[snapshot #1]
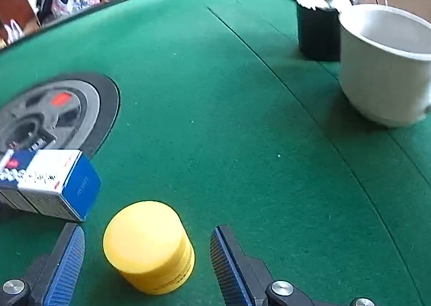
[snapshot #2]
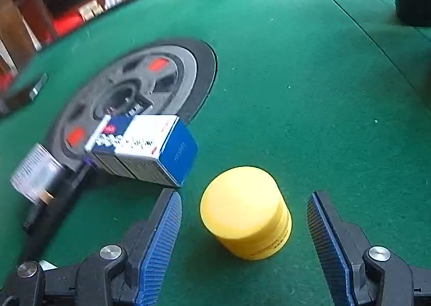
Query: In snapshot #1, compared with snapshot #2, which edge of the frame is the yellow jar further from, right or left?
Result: right
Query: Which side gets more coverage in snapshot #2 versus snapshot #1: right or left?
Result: left
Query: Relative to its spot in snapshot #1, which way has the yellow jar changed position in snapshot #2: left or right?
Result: right
